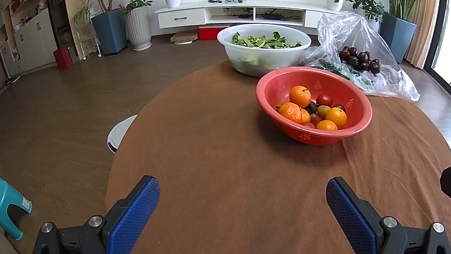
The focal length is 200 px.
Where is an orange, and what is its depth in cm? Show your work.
Pixel: (298, 94)
Edge pixels: (289, 96), (311, 96)
Size in pixels = 311 - 289 = 22 px
True size: about 3.7 cm
Depth = focal length * true size / size in pixels = 200 * 3.7 / 22 = 33.6 cm
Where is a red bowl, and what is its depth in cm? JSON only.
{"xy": [273, 88], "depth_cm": 36.0}
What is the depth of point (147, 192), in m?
0.093
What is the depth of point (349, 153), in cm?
28.4
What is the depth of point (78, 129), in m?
1.065
